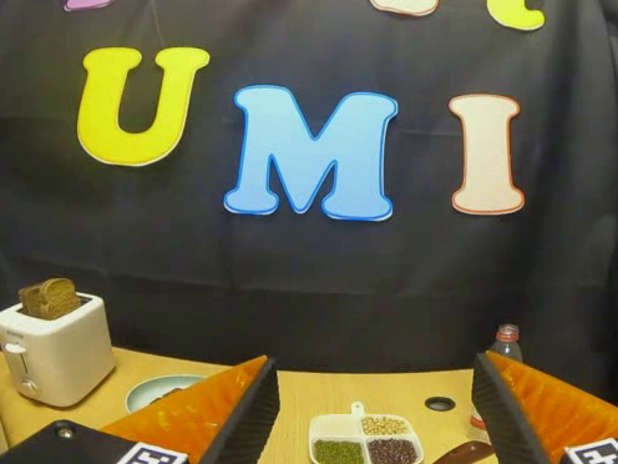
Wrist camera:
At what distance from the camera does the spot at [293, 418] appear?
[A] 125.6 centimeters [B] 59.5 centimeters [C] 28.2 centimeters
B
Need depth of the spot at [366, 54] from the camera.
[A] 216.3 centimeters [B] 131.5 centimeters [C] 48.6 centimeters [D] 80.0 centimeters
D
Compute the norm of the vector from the spot at [293, 418] to the spot at [163, 100].
[A] 124.7 centimeters [B] 327.2 centimeters [C] 201.9 centimeters [D] 76.9 centimeters
D
How much distance separates the camera from the spot at [199, 288]?
[A] 84.6 centimeters [B] 31.5 centimeters [C] 51.7 centimeters
A
Depth reading at the spot at [373, 95]?
[A] 80.4 centimeters [B] 32.5 centimeters [C] 51.1 centimeters [D] 20.7 centimeters
A
Estimate how far from the lens the spot at [222, 341] is.
[A] 175.9 centimeters [B] 41.2 centimeters [C] 363.6 centimeters [D] 85.1 centimeters
D
Checking: how far is the spot at [435, 134] from my camera right now?
[A] 80.1 centimeters [B] 47.9 centimeters [C] 28.7 centimeters
A
